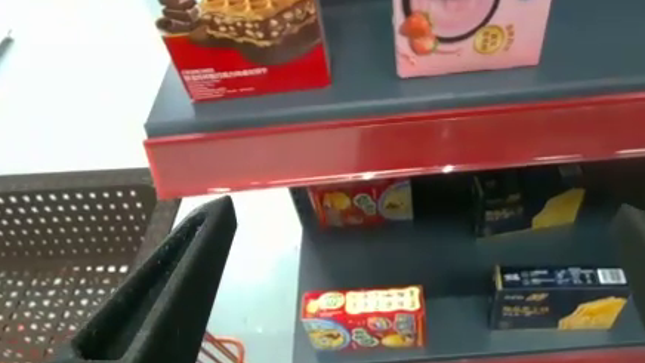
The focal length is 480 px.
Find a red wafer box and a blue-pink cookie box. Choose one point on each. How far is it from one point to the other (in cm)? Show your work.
Red wafer box: pixel (240, 28), depth ≈ 27.9 cm
Blue-pink cookie box: pixel (471, 17), depth ≈ 27.7 cm
Gap across the image ≈ 13.5 cm
Depth gap = 27.9 − 27.7 = 0.2 cm
Distance = √(gap across the image² + depth gap²) = √(13.5² + 0.2²) = 13.5 cm
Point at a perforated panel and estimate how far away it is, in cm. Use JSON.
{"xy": [14, 270], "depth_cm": 43.0}
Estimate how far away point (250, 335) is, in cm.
121.5
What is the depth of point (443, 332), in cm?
68.7
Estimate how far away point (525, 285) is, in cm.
58.6
